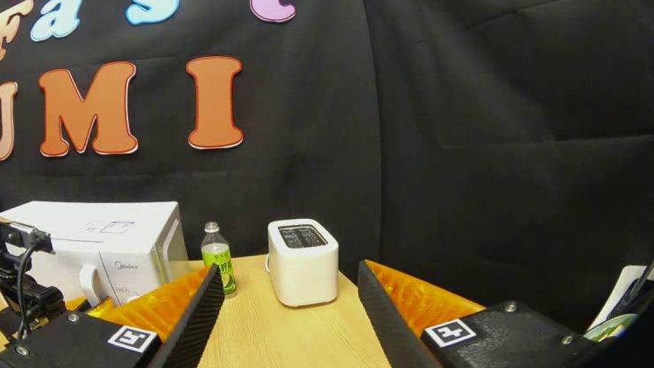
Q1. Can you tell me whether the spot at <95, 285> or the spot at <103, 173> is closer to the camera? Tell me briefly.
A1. The spot at <95, 285>, I think.

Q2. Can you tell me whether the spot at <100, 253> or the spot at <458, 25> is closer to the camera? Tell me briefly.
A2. The spot at <100, 253>, I think.

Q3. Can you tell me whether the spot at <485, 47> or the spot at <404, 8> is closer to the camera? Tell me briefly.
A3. The spot at <485, 47>, I think.

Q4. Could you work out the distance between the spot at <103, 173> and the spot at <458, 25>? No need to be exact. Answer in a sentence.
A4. My estimate is 116 cm.

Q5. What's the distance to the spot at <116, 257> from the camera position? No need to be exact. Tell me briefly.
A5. Looks like 28 cm.

